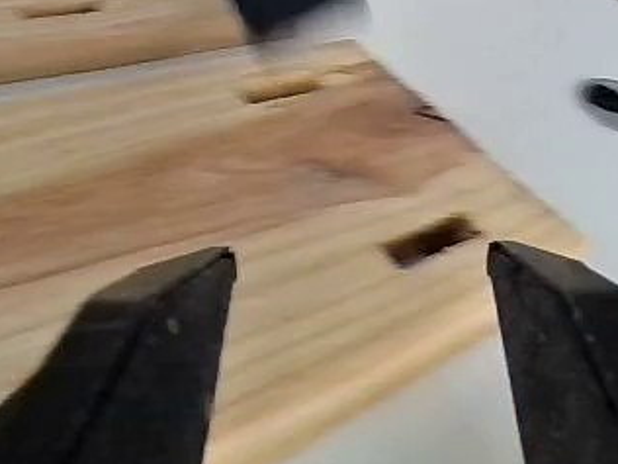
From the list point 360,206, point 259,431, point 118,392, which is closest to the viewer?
point 118,392

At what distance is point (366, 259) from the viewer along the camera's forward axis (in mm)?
178

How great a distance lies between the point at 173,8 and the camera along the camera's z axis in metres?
0.282

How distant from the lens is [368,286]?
17.0 cm

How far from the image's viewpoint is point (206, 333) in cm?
9.1

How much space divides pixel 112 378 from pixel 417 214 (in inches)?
5.80

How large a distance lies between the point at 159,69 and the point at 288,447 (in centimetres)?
19.7

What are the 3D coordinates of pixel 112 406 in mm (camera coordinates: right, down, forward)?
(-20, 18, 62)

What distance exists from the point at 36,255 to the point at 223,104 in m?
0.093

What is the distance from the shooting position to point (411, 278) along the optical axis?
6.89 inches

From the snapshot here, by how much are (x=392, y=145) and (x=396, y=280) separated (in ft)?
0.231

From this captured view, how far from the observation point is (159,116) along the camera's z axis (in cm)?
21.7

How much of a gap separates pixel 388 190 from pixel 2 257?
11.9cm

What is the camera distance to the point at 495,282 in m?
0.100

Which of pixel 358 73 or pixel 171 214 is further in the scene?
pixel 358 73

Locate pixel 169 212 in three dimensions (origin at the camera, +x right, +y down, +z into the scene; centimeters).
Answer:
(-4.2, -0.6, 18.2)

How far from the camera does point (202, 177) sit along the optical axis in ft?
0.645

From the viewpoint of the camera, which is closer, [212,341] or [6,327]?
[212,341]

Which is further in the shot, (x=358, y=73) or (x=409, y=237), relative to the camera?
(x=358, y=73)

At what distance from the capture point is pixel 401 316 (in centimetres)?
16.4

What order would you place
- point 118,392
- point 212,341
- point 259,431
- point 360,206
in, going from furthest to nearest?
point 360,206, point 259,431, point 212,341, point 118,392

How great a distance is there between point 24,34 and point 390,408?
0.204 metres

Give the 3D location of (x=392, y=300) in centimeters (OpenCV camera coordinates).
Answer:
(2.4, 1.9, 16.7)
